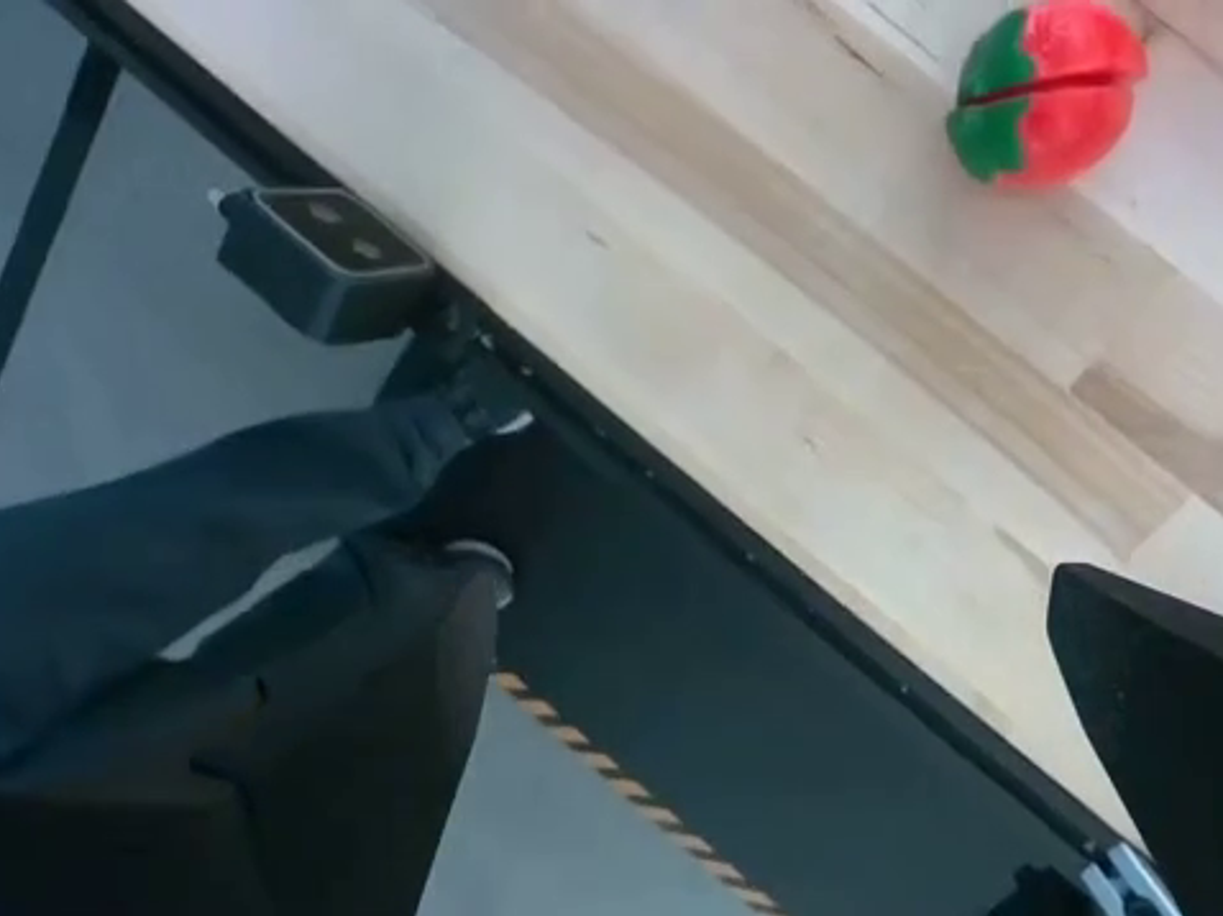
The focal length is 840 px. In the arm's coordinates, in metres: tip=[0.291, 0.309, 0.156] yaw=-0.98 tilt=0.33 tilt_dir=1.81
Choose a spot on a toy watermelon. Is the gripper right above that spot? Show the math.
Toy watermelon: at (1055, 67)
Where the gripper would land: (910, 396)
Gap right in the image ≈ 0.032 m
Gap up in the image ≈ 0.086 m
Image right, in the arm's axes = (cos(yaw), sin(yaw)) = (cos(-0.98), sin(-0.98)) = (0.557, -0.830)
Image up, in the arm's axes = (-sin(yaw), cos(yaw)) = (0.830, 0.557)
Move = gap right * image right + gap up * image up = 0.032 * (0.557, -0.830) + 0.086 * (0.830, 0.557) = (0.089, 0.021) m
Target = tip + move = (0.291, 0.309) + (0.089, 0.021) = (0.380, 0.330) m
Length of the move = sqrt(0.089^2 + 0.021^2) = 0.091 m
Lined up (within 0.02 m)? 0.091 >= 0.02, so no
